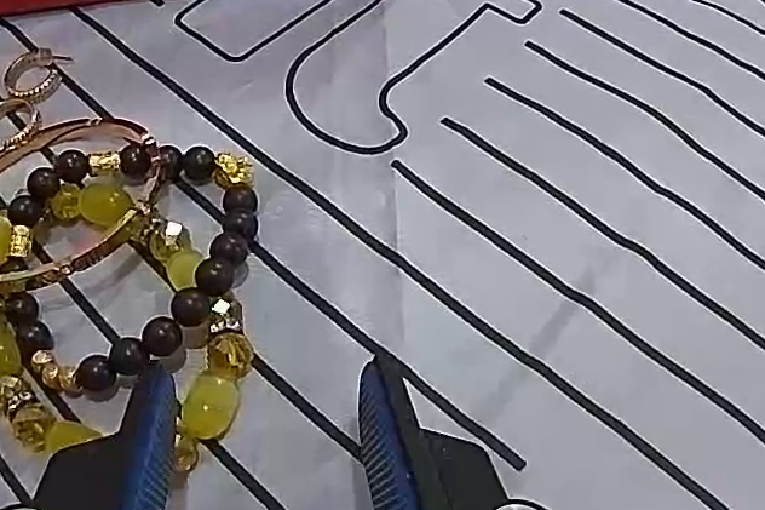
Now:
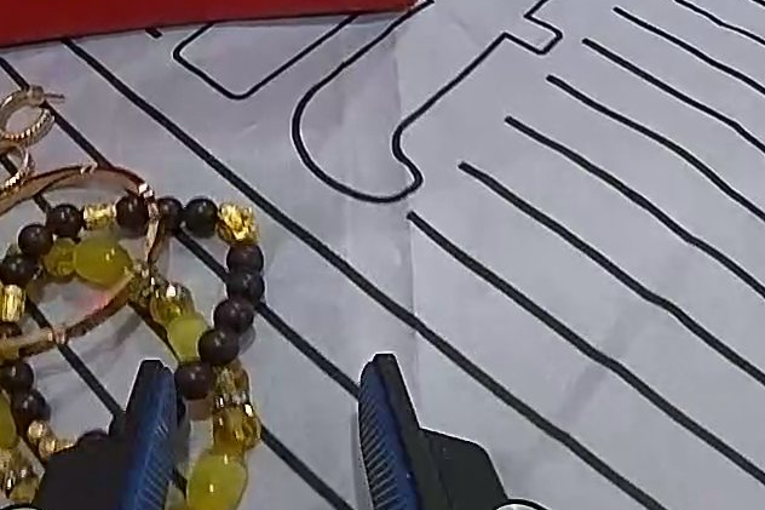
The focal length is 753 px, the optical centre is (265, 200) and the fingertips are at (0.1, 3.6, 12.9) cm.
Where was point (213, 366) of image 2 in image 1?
[209, 295]
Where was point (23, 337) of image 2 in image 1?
[29, 271]
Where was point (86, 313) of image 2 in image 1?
[90, 247]
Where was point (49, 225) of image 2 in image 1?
[56, 171]
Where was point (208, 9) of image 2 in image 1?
out of view
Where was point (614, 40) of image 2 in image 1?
[591, 12]
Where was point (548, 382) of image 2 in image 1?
[525, 316]
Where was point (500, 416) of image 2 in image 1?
[478, 346]
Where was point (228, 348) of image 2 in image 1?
[223, 278]
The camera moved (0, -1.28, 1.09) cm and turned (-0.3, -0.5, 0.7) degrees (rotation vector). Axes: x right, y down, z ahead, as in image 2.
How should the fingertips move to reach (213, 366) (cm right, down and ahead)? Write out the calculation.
In image 1: (209, 295)
Lens distortion: small
Without the rotation = (209, 295) rotated by (0.3, 0.5, -0.7) degrees = (217, 292)
Shift in y = 292 − 366 = -74 px
Pixels from centre = 292 − 200 = 92 px
Depth = (focal length × move down − pixels from centre × move ahead) ÷ shift = (753 × (-1.28) − 92 × 1.09) ÷ (-74) = (-963.84 − 100.28) ÷ (-74) = -1064.12 ÷ (-74) = 14.4 cm
Right of the camera = (x − centre x) × depth ÷ focal length = (213 − 265) × 14.4 ÷ 753 = -1.0 cm
Down from the camera = (y − centre y) × depth ÷ focal length = (366 − 200) × 14.4 ÷ 753 = 3.2 cm
From the fingertips = (right, down, depth) − fingertips = (-1.0, 3.2, 14.4) − (0.1, 3.6, 12.9) = (-1.1, -0.4, 1.5) cm
Between the fingers? maybe
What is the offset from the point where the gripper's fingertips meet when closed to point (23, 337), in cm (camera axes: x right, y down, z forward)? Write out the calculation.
In image 1: (29, 271)
Lens distortion: small
Without the rotation = (29, 271) rotated by (0.3, 0.5, -0.7) degrees = (37, 270)
Shift in y = 270 − 337 = -67 px
Pixels from centre = 270 − 200 = 70 px
Depth = (focal length × move down − pixels from centre × move ahead) ÷ shift = (753 × (-1.28) − 70 × 1.09) ÷ (-67) = (-963.84 − 76.3) ÷ (-67) = -1040.14 ÷ (-67) = 15.5 cm
Right of the camera ≈ -5.2 cm
Down from the camera ≈ 3.0 cm
From the fingertips = (right, down, depth) − fingertips = (-5.2, 3.0, 15.5) − (0.1, 3.6, 12.9) = (-5.3, -0.6, 2.6) cm
Between the fingers? no
